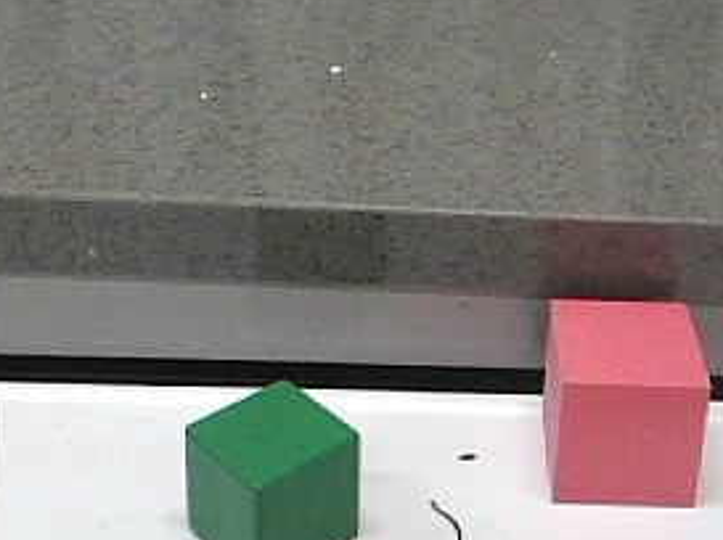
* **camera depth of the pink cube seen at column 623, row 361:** 522 mm
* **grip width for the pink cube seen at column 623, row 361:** 62 mm
